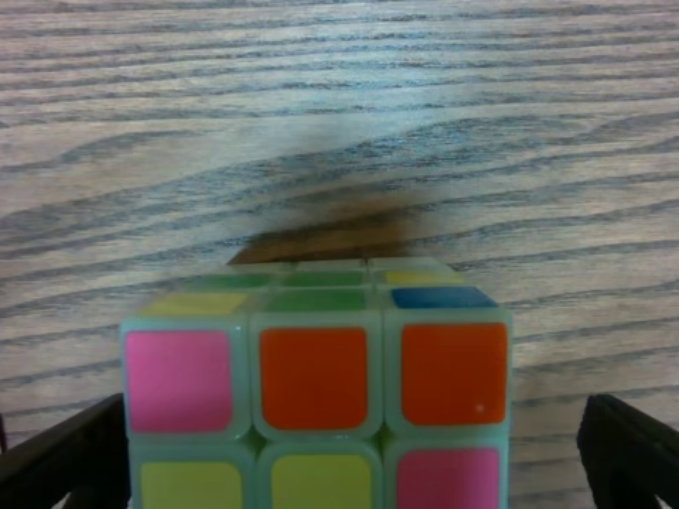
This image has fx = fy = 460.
From the viewpoint, point <38, 51> is farther than point <354, 423> by approximately 5.0 cm.
The distance from the camera to point <365, 154> is 11.5 cm.
Point <205, 325> sits 6.3 cm from the camera.
Point <205, 325> lies at a distance from point <38, 51> of about 9.6 cm.
